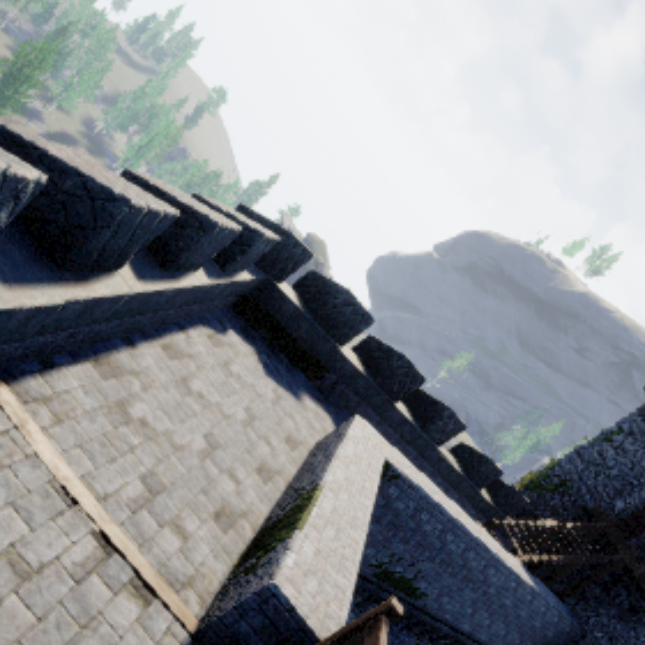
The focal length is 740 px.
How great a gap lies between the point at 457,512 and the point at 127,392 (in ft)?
35.9

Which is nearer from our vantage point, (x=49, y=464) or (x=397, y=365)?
(x=49, y=464)

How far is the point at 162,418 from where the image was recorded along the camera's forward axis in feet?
30.2

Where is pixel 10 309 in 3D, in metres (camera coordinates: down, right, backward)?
(-0.05, -2.31, -5.55)

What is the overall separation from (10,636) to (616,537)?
24640 millimetres

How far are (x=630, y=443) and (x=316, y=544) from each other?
24412 millimetres

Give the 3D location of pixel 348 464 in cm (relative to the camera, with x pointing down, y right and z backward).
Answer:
(226, 41, -1133)

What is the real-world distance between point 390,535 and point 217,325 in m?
6.22

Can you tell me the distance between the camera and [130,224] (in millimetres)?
7052

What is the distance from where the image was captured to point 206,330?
13.4 metres

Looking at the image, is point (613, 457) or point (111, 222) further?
point (613, 457)

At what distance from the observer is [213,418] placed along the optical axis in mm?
10701

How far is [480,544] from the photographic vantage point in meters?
17.9

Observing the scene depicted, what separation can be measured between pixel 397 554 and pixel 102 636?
40.5 feet

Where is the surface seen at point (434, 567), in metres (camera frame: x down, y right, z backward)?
(6.27, 2.85, -17.92)

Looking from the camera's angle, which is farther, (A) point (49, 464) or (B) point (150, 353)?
(B) point (150, 353)

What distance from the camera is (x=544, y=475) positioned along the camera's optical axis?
29.7 metres

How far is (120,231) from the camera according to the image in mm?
7033

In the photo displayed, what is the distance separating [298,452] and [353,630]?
7.86 metres

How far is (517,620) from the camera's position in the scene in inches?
875

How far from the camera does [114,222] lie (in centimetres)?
670

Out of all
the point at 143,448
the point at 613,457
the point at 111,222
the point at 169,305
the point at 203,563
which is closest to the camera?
the point at 111,222

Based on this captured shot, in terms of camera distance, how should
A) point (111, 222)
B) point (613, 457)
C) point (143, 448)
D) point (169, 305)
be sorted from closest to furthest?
point (111, 222) < point (143, 448) < point (169, 305) < point (613, 457)
